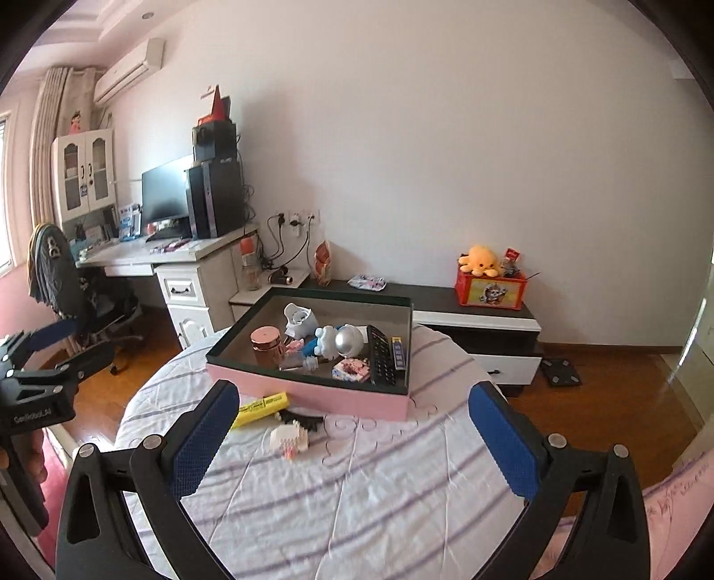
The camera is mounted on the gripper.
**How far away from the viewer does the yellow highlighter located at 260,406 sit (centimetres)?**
about 31.6 cm

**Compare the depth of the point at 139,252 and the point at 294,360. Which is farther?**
the point at 139,252

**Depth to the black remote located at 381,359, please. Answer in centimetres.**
about 39.3 cm

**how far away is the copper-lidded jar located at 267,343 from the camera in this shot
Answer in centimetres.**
about 38.5 cm

